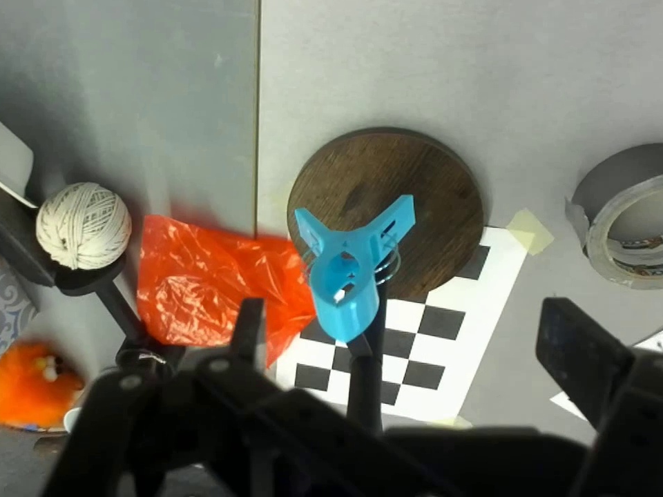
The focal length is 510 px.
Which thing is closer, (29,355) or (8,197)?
(8,197)

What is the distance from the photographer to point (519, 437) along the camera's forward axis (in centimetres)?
9.7

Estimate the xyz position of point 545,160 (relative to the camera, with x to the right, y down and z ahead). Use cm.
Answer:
(16.5, -6.8, 40.3)

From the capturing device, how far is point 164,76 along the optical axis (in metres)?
0.40

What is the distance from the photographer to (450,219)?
43.1 cm

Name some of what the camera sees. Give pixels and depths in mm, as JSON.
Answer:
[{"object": "grey board", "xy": [155, 90], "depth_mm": 407}, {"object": "checkerboard sheet", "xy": [438, 323], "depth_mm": 512}, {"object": "grey tape roll", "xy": [632, 168], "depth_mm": 369}, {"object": "blue peg", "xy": [349, 316], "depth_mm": 244}]

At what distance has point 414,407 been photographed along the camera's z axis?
1.931 feet

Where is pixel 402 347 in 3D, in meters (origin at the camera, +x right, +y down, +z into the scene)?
(0.074, 0.104, 0.537)

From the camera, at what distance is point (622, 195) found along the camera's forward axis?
36.1 centimetres

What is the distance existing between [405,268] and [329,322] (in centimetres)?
23.0

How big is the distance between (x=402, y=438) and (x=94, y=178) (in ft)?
1.48

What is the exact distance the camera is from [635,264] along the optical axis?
406 millimetres

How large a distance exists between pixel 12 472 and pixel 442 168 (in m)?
2.87

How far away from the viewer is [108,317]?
0.57 metres

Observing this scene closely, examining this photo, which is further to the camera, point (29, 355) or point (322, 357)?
point (29, 355)

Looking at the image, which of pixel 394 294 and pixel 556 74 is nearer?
pixel 556 74

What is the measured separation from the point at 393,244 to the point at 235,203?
20.0cm

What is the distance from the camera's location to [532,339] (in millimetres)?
508
